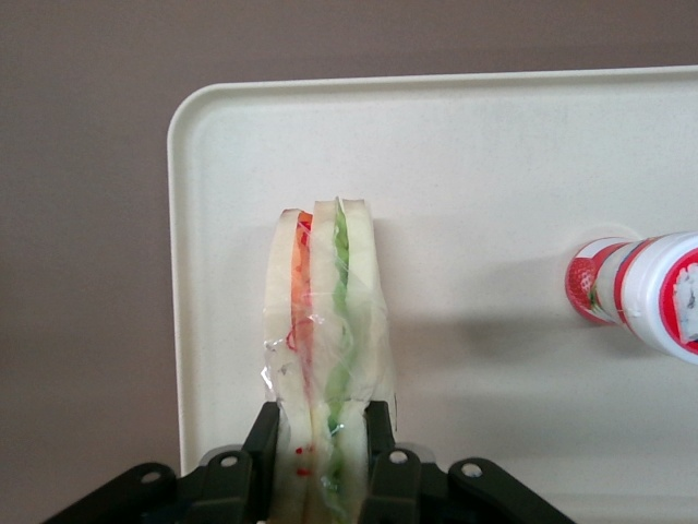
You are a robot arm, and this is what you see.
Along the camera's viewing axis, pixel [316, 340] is 15.0 centimetres out.
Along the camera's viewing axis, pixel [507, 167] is 24.7 centimetres out.
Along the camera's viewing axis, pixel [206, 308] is 26.1 centimetres out.
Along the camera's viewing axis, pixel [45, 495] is 27.7 centimetres out.
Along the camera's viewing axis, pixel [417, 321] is 25.4 centimetres out.
